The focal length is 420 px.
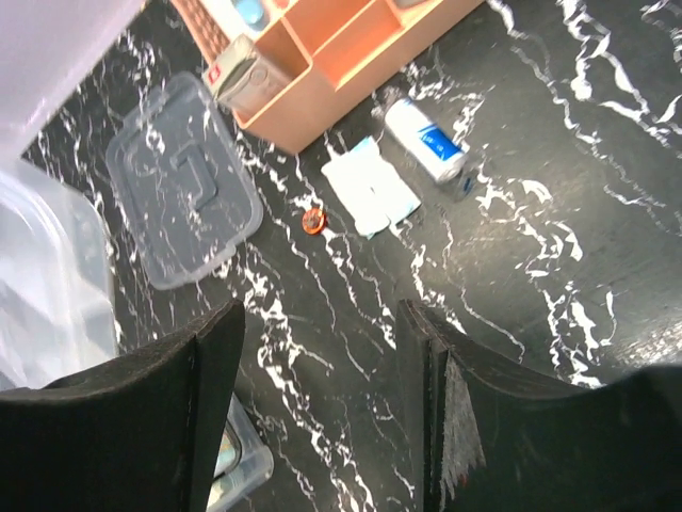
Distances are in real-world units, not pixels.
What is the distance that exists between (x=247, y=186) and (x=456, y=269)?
9.79 inches

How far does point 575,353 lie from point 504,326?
0.186 ft

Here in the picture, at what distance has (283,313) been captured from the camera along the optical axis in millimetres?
445

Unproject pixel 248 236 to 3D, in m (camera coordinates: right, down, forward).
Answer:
(-0.104, -0.026, 0.469)

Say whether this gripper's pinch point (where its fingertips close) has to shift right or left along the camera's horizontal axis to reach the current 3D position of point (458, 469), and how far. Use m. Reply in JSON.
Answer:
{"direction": "right", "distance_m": 0.030}

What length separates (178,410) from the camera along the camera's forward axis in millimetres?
84

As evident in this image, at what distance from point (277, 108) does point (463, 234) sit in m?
0.198

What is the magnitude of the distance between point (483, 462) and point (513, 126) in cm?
35.3

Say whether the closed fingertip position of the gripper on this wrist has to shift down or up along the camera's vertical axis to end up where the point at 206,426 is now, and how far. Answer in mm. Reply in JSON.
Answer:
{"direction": "down", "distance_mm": 24}

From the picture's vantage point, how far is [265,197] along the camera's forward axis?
1.522ft

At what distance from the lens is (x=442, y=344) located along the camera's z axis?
98 millimetres

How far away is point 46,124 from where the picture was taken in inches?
25.34

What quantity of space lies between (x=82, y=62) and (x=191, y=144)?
26.2 cm

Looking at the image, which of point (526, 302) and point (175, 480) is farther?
point (526, 302)

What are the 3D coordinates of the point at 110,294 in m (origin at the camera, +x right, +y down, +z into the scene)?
(-0.311, 0.047, 0.560)

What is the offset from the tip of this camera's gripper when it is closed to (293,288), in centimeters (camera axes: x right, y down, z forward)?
(-4.3, 1.3, 29.3)

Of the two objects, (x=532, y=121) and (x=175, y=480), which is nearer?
(x=175, y=480)

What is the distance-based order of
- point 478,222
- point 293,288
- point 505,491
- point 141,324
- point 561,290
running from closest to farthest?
point 505,491
point 561,290
point 478,222
point 293,288
point 141,324

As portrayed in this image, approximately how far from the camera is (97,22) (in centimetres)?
58.1

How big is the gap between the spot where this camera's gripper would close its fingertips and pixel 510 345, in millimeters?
259

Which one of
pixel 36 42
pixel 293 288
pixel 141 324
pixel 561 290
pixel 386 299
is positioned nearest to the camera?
pixel 561 290

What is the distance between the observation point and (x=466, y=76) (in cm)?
38.0

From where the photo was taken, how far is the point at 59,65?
60.7 cm

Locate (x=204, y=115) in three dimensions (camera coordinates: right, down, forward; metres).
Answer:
(-0.168, -0.176, 0.509)

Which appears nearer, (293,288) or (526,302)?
(526,302)

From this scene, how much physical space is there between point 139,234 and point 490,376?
55.2 cm

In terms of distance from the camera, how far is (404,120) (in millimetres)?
374
